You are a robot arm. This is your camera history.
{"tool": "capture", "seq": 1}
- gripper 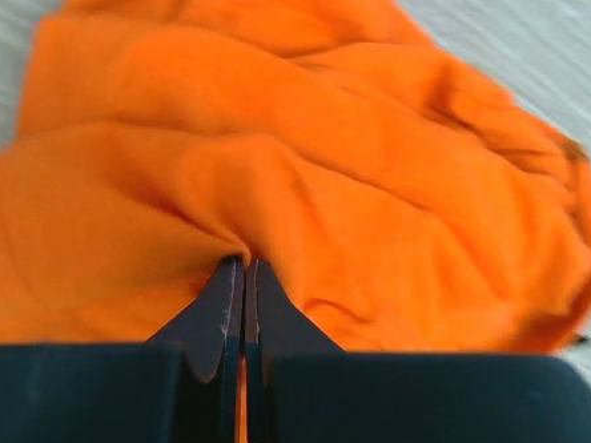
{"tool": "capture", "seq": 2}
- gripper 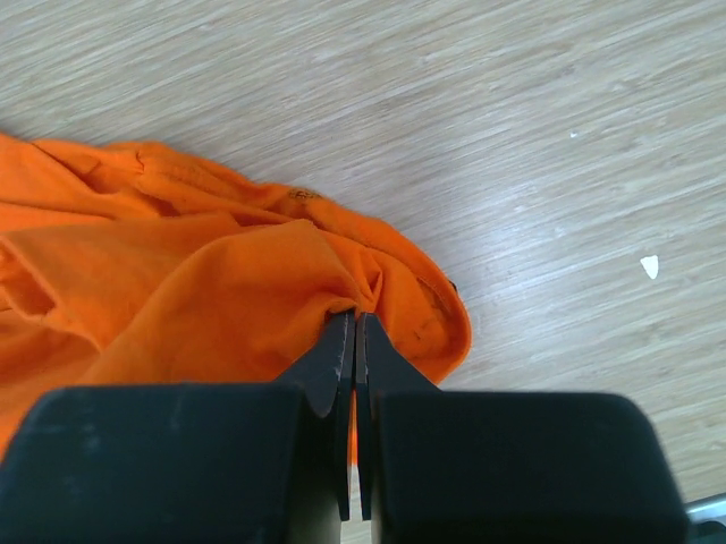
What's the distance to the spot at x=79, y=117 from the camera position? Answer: 0.263 m.
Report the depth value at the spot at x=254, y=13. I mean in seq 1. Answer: 0.189 m.
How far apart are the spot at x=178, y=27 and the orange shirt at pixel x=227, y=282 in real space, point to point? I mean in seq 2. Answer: 0.169 m.
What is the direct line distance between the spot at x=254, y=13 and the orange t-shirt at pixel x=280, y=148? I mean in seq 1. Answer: 0.065 m.
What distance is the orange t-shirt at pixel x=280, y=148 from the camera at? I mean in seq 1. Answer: 0.154 m.
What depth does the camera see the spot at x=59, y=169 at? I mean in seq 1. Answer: 0.137 m.
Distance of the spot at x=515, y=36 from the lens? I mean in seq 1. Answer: 0.277 m.
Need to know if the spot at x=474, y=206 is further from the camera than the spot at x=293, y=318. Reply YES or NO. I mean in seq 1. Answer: YES.
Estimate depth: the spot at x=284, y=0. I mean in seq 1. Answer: 0.190 m.
